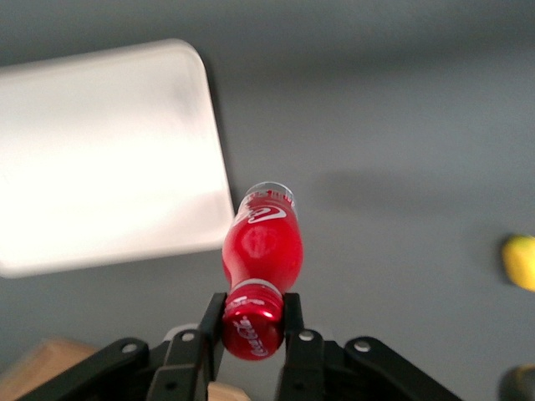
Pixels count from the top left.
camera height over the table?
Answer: 431 millimetres
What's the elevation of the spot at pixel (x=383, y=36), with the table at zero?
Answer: 0 millimetres
